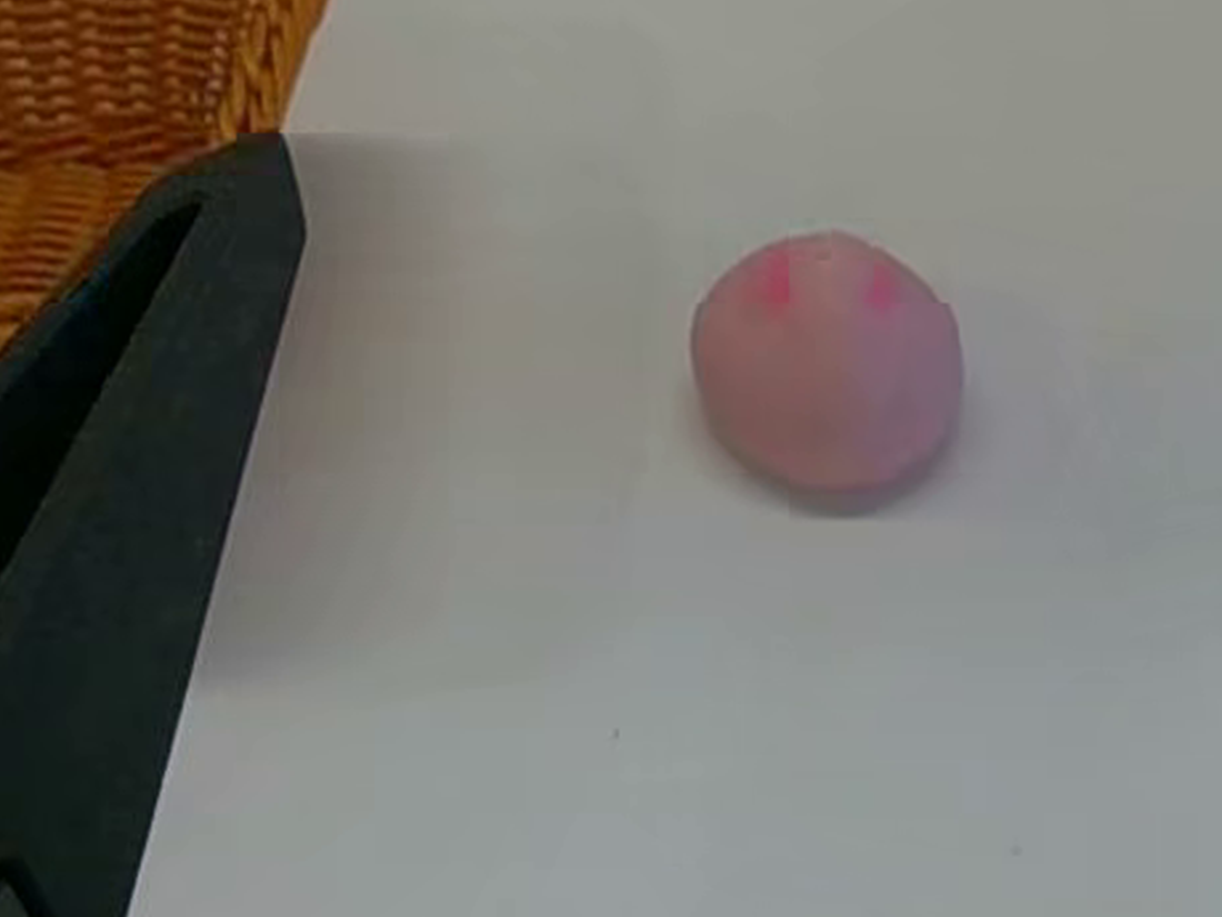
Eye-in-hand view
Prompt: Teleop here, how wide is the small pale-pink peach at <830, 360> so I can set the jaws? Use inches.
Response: 2.5in wide.

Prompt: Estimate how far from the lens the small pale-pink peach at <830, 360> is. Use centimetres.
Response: It's 36.0cm away.

